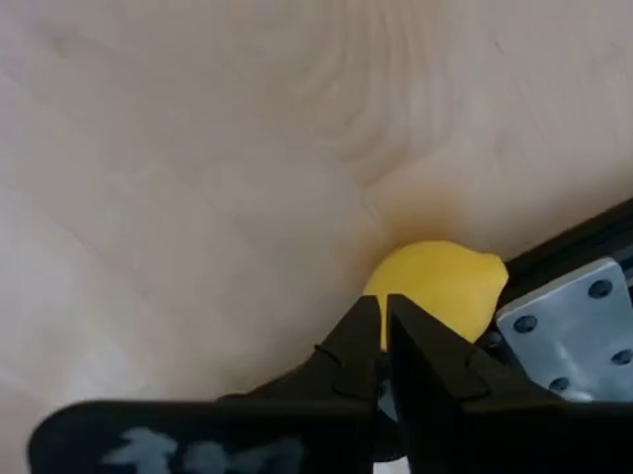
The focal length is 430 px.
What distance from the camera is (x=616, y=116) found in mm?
146

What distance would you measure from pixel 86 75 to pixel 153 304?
9.3 cm

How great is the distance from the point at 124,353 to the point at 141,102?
4.75 inches

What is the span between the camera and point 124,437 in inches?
1.45

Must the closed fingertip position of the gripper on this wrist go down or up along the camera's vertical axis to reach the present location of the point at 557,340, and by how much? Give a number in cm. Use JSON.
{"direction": "down", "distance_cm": 2.4}

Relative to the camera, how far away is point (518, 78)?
0.14 m

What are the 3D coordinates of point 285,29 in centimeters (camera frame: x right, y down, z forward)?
(-0.9, -5.9, 12.3)

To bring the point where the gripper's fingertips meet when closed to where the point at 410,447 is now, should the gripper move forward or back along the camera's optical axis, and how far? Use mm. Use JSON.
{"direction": "back", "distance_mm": 25}

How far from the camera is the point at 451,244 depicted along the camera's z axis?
0.515 ft

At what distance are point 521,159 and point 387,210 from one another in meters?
0.05

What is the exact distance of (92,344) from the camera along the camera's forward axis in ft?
0.64

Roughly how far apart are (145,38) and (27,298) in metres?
0.12

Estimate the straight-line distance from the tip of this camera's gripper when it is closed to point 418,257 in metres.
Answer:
0.05

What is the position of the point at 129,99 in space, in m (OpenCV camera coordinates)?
(-0.056, -0.041, 0.131)

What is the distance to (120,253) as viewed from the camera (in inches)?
6.49

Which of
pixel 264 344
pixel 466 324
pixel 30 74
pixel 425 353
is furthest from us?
pixel 264 344

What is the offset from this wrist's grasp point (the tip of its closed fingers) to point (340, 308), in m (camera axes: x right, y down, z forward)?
(-0.005, 0.013, 0.084)

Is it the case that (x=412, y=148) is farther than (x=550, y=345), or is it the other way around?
(x=550, y=345)

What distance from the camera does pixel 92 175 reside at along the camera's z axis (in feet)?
0.48

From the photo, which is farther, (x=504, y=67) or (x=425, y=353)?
(x=504, y=67)

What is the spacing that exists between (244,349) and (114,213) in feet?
0.28

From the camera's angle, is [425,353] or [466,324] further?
[466,324]

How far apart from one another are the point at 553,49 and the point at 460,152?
0.04 m

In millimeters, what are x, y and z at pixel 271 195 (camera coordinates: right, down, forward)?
(-16, -15, 155)

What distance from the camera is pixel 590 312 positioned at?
0.541 ft

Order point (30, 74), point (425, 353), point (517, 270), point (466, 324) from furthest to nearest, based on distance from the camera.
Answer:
point (517, 270) > point (466, 324) > point (30, 74) > point (425, 353)

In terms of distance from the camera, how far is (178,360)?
0.20 m
